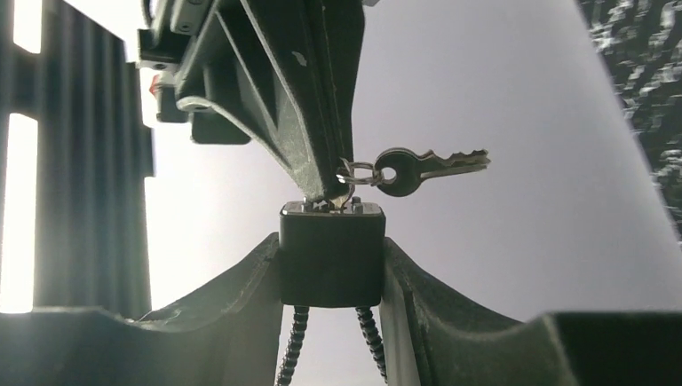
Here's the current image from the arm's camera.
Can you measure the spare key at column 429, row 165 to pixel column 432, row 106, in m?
About 0.715 m
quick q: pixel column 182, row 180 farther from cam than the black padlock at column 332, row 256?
Yes
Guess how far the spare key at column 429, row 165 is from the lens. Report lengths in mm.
About 112 mm
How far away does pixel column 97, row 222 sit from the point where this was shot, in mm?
About 2145 mm
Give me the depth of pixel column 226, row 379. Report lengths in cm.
About 6.3 cm
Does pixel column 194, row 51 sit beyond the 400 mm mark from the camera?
No
